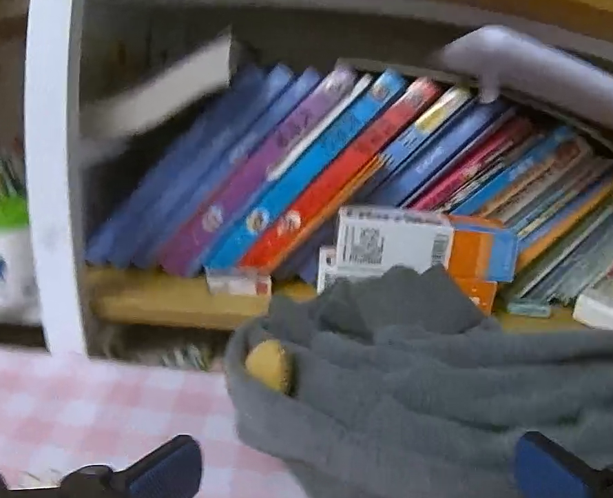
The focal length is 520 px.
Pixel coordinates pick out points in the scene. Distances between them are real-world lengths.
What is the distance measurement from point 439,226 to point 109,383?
276mm

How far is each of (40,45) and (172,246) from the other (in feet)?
0.688

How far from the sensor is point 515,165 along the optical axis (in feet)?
1.324

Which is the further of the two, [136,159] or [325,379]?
[136,159]

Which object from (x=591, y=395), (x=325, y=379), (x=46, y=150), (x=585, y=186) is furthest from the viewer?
(x=585, y=186)

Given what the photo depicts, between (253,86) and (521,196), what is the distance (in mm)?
244

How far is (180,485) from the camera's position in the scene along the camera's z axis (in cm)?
11.8

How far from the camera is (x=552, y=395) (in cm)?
17.7

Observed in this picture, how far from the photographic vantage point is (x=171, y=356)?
1.385ft

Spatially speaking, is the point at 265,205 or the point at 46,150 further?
the point at 265,205

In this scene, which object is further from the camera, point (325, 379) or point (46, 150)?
point (46, 150)

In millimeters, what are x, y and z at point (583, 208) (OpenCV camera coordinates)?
(242, -41, 402)

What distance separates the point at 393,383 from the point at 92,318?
275 mm

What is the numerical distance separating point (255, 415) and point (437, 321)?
118 mm

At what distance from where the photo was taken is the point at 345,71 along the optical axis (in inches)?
15.76

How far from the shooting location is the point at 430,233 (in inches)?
14.68

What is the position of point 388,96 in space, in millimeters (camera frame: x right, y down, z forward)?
(64, -125, 399)

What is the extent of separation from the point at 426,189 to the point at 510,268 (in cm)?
9.9

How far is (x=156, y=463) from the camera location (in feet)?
0.361

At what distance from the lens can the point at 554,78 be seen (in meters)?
0.299

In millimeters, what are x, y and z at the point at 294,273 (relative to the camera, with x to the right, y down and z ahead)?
(-10, 21, 440)

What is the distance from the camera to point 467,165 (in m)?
0.411

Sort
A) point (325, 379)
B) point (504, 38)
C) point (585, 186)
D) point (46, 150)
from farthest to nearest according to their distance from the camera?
point (585, 186) > point (46, 150) > point (504, 38) > point (325, 379)
